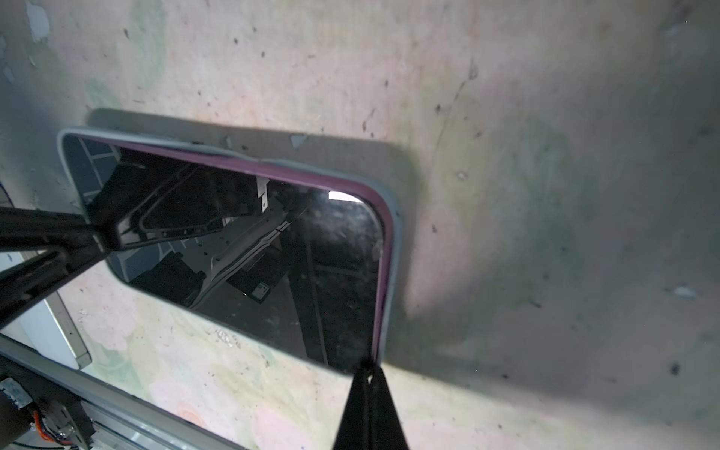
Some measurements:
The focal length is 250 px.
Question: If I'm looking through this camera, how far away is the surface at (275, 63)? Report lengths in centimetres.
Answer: 7.9

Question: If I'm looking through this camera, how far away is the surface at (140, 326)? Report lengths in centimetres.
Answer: 16.3

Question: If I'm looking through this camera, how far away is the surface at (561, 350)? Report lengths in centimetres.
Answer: 7.9

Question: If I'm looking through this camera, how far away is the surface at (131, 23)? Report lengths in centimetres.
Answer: 9.1

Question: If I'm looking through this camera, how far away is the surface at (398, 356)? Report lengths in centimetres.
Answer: 10.1

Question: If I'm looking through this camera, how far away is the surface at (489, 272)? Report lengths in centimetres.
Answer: 7.8

